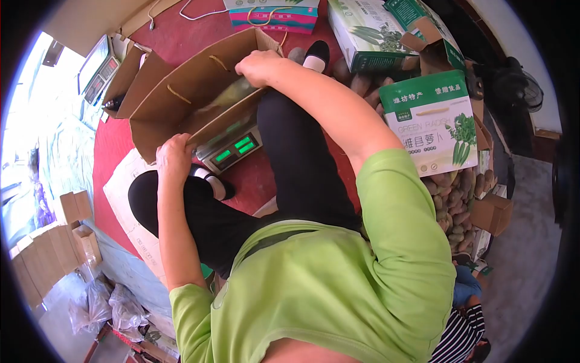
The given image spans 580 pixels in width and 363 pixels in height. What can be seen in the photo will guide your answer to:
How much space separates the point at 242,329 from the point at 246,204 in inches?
22.26

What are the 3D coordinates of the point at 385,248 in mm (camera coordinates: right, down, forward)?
(103, 70, 160)

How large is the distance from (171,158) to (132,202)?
0.467 feet

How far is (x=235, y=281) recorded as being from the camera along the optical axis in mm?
250

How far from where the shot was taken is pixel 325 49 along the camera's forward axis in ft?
1.728

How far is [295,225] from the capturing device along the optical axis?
1.193 ft

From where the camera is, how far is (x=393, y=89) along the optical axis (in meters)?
0.473

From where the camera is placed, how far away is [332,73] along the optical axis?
63.3 cm

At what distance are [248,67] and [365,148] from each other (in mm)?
238

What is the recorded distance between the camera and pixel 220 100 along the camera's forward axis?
1.406ft

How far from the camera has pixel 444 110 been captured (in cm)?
39.7

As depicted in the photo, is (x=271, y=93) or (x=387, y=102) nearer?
(x=271, y=93)

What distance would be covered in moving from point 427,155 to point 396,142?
0.481 meters

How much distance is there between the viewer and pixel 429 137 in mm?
469

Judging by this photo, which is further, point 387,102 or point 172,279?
point 387,102

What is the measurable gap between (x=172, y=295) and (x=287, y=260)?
0.697 ft

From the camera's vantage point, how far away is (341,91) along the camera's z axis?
0.207 m

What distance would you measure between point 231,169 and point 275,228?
424 millimetres

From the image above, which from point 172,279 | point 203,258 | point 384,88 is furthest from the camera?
point 384,88

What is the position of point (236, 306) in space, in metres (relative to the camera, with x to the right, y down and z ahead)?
(-0.067, 0.172, 0.206)

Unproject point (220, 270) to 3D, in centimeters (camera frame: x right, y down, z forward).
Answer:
(-15.9, 22.2, 40.1)

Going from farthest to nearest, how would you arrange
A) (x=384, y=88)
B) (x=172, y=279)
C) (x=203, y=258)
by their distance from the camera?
(x=384, y=88)
(x=203, y=258)
(x=172, y=279)
